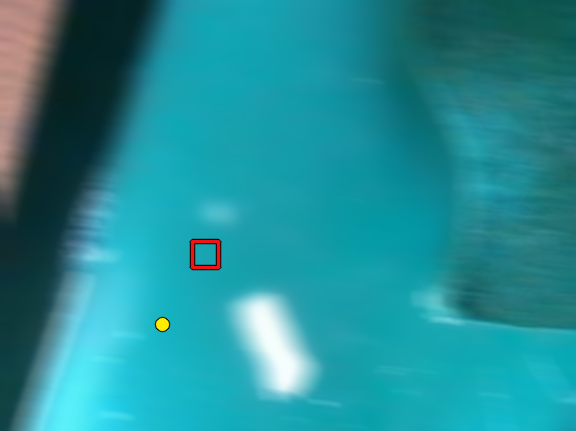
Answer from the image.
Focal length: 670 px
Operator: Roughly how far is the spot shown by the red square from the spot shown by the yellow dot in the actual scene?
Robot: 3 cm
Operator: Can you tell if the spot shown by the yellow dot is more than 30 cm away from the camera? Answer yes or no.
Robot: no
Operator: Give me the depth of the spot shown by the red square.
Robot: 22 cm
